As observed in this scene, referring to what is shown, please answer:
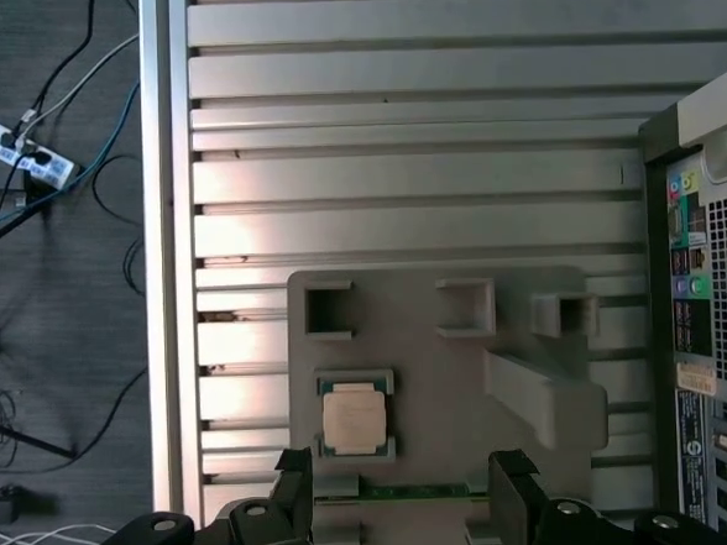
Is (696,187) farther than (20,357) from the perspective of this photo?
No

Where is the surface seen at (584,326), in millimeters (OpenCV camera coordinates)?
(149, 37, 325)

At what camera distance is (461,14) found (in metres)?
0.367

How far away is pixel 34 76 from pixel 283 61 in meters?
1.185

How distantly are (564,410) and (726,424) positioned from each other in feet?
0.569

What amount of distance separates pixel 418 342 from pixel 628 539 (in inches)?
10.08

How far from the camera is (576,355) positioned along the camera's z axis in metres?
0.352

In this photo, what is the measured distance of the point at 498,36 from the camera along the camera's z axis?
36.6cm

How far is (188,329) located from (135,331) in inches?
36.95

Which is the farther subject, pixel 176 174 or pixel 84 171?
pixel 84 171

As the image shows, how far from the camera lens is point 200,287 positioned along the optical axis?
1.194 feet

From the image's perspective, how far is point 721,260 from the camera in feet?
0.954

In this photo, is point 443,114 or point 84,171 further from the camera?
point 84,171

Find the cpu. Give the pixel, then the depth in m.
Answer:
[351,417], 0.335 m

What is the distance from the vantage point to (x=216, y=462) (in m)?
0.358

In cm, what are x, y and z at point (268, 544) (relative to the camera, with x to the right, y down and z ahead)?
(-1.8, 5.0, 9.0)

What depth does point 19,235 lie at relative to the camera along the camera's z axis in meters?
1.201

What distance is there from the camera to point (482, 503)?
348 millimetres
